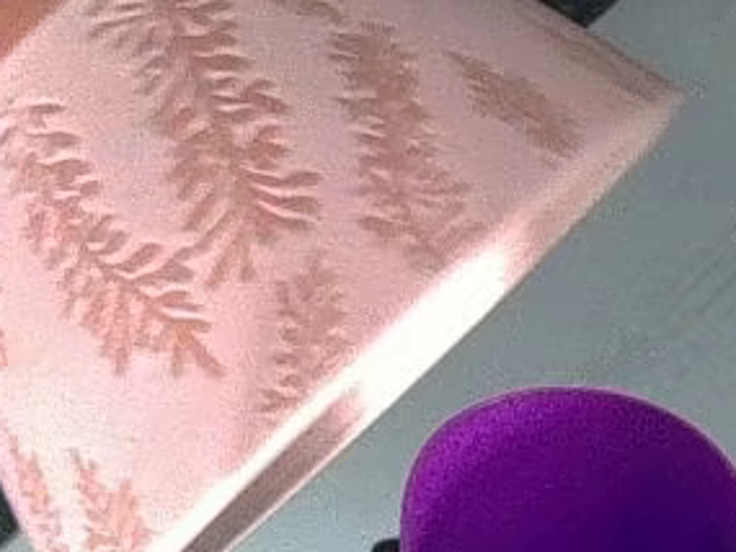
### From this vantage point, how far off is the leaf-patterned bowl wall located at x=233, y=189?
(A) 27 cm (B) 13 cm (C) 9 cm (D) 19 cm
B

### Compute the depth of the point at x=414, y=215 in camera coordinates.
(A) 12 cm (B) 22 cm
A

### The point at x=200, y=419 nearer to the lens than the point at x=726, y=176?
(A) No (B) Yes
B

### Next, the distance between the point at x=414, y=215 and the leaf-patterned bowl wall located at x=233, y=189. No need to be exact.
2 cm

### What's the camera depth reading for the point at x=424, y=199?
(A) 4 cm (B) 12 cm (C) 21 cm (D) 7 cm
B

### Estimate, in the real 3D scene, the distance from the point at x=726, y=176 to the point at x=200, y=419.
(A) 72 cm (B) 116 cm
A

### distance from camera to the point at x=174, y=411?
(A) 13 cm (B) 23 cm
A

